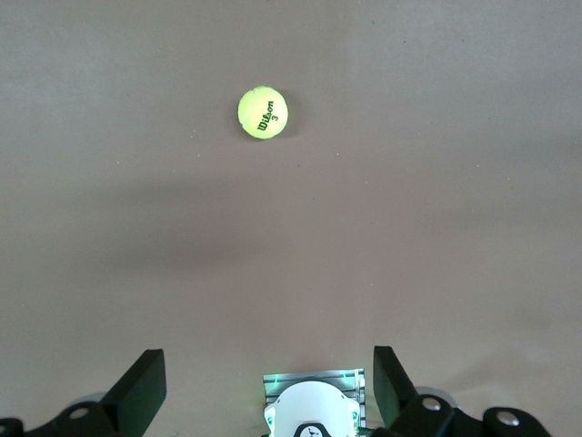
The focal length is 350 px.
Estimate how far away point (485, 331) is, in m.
0.65
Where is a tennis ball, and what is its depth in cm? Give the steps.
Position in the image: (261, 105)
Edges: (263, 86), (263, 138)
Apparent size = 138 - 86 = 52 px
Physical size ≈ 6.6 cm
Distance = focal length * physical size / apparent size = 350 * 6.6 / 52 = 44.4 cm
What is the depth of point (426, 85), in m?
0.50
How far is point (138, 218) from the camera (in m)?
0.57
